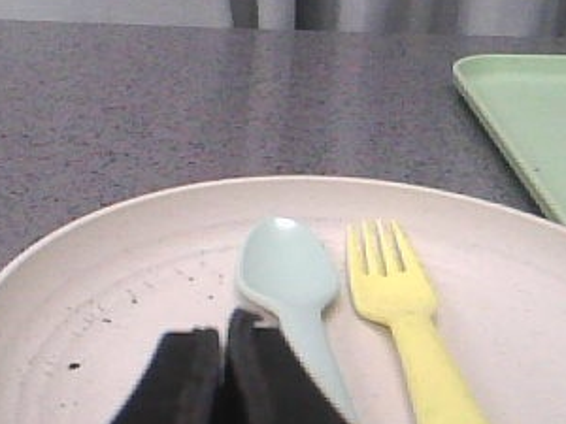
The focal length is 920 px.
What's the depth to pixel <308, 381>?

10.5 centimetres

i need the depth for the yellow fork at pixel <436, 389>

25.3 centimetres

How far back from the lens is the pale blue spoon at pixel <293, 283>?

29.6 centimetres

Please tell me the depth of pixel <474, 311> as seen from the camera.

30.3 centimetres

